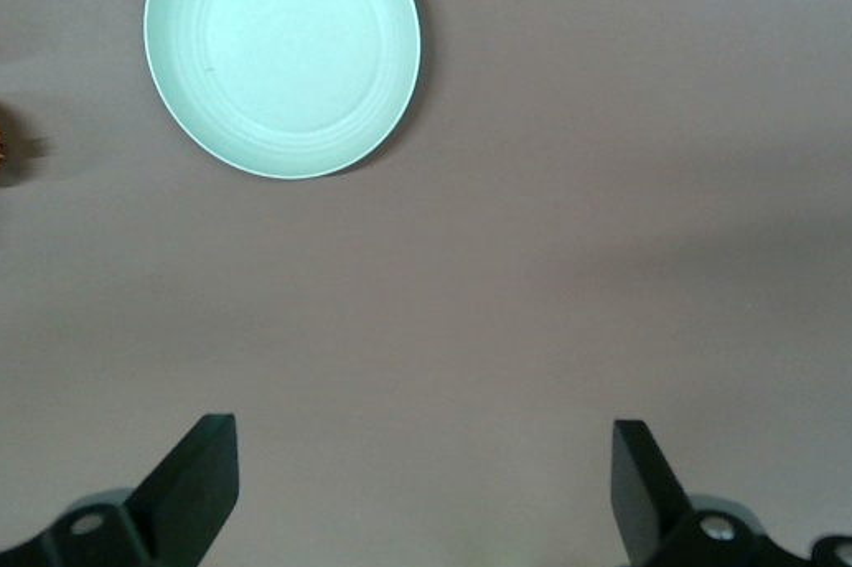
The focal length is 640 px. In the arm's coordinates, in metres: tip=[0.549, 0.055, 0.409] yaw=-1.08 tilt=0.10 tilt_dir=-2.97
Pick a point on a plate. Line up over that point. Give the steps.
Plate: pixel (282, 23)
Spot straight below the gripper: (469, 170)
Offset right in the image ≈ -0.156 m
Offset up in the image ≈ 0.126 m
Image right, in the arm's axes = (cos(yaw), sin(yaw)) = (cos(-1.08), sin(-1.08)) = (0.471, -0.882)
Image up, in the arm's axes = (-sin(yaw), cos(yaw)) = (0.882, 0.471)
Move = offset right * image right + offset up * image up = -0.156 * (0.471, -0.882) + 0.126 * (0.882, 0.471) = (0.038, 0.197) m
Target = tip + move = (0.549, 0.055) + (0.038, 0.197) = (0.587, 0.252) m
Distance to move = sqrt(0.038^2 + 0.197^2) = 0.201 m
Lined up already (within 0.02 m)? 0.201 >= 0.02, so no
